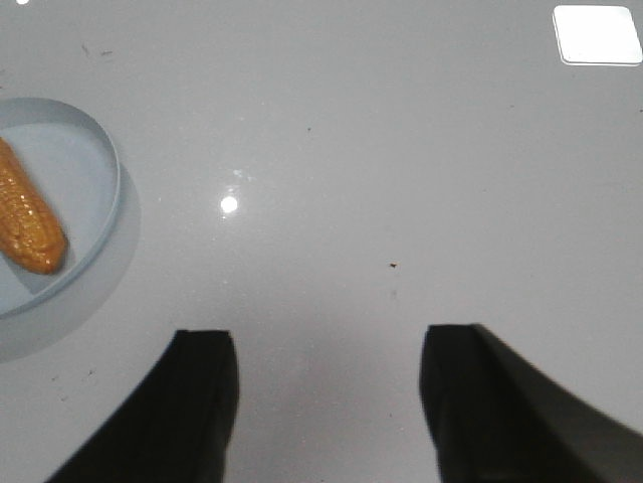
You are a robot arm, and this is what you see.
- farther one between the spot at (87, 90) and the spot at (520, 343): The spot at (87, 90)
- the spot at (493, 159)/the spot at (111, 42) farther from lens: The spot at (111, 42)
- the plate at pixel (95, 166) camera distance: 39 centimetres
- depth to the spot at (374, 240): 35 centimetres
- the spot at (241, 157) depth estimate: 39 centimetres
